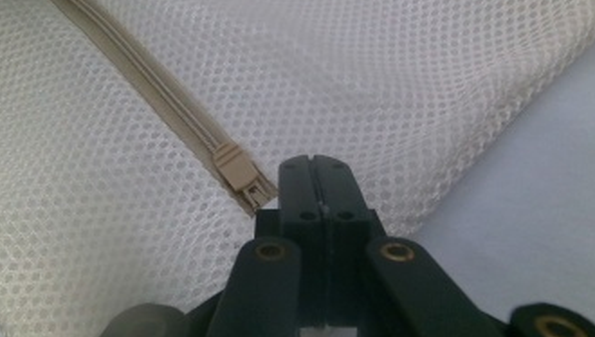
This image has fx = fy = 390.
Measure the spot at (201, 116) to the spot at (433, 199), straight line. I need it in cm. No need to be exact. Just the number.
8
Which has the larger depth value, the spot at (121, 150) or the spot at (260, 233)?
spot at (121, 150)
checking depth order, the spot at (201, 116) or the spot at (433, 199) nearer the camera?
spot at (433, 199)
Tell me how far into the scene the spot at (186, 31) sits, measured from the camera. I need it in cm. No need to be exact. Just the number.
16
the spot at (289, 179) or the spot at (563, 85) nearer to camera
spot at (289, 179)
